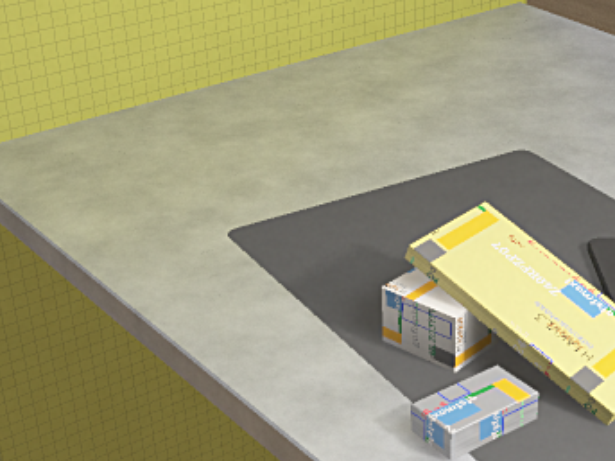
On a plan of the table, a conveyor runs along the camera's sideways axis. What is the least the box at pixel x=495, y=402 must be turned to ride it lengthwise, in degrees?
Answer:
roughly 34°
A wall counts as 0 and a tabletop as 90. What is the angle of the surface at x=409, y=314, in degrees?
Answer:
roughly 0°
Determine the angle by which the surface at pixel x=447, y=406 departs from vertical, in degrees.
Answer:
roughly 90°
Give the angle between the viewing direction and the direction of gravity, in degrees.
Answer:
roughly 63°
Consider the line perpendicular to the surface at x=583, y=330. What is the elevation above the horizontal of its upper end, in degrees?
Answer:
roughly 69°
